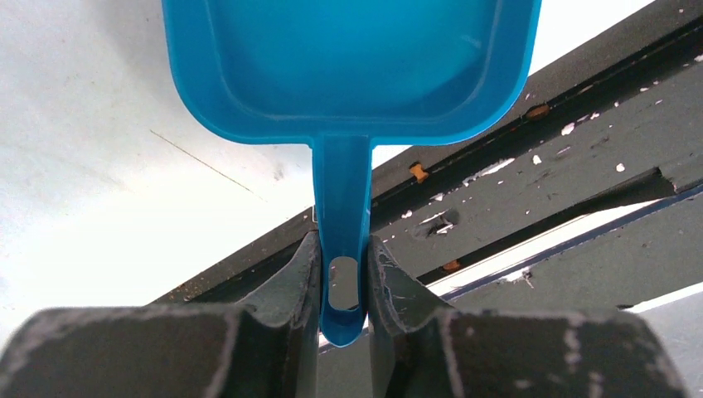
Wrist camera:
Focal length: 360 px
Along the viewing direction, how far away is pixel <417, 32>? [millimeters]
Depth: 129 millimeters.
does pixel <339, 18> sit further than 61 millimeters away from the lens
Yes
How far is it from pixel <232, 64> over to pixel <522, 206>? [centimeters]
Around 14.5 centimeters, point to point.
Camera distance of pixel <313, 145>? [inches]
Somewhere near 4.8 inches.
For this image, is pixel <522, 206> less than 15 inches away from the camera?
Yes
